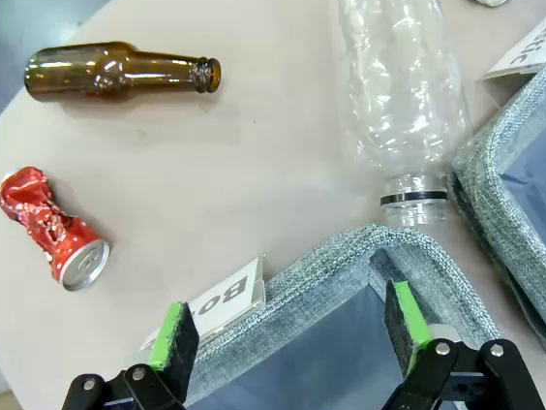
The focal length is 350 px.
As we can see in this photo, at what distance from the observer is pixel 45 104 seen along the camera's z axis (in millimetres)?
300

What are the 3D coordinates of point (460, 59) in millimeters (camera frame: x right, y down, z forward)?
(153, -119, 241)

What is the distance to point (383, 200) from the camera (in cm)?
19.8

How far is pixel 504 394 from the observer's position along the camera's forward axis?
0.068 meters

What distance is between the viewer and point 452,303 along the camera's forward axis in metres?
0.168

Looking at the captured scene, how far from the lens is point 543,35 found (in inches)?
7.99

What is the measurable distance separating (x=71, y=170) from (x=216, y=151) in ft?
0.472

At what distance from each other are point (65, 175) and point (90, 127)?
0.167 feet

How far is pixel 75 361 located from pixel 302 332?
0.702ft

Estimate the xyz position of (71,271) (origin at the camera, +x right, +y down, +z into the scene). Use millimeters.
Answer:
(-154, 51, 234)

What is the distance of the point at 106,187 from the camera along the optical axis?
0.907 feet

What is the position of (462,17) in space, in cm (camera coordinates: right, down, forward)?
(16.5, -16.3, 24.4)

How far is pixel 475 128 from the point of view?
9.22 inches

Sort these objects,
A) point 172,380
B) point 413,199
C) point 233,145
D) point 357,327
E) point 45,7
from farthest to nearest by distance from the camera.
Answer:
1. point 45,7
2. point 233,145
3. point 357,327
4. point 413,199
5. point 172,380

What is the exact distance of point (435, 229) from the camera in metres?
0.231

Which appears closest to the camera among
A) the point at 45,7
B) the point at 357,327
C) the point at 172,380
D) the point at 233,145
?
the point at 172,380

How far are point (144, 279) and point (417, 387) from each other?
23.3 centimetres

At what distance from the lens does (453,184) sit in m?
0.223

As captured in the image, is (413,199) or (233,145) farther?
(233,145)

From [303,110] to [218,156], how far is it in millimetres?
73

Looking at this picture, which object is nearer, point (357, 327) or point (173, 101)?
point (357, 327)

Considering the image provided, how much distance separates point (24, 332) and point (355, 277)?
326mm

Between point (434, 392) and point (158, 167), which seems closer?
point (434, 392)
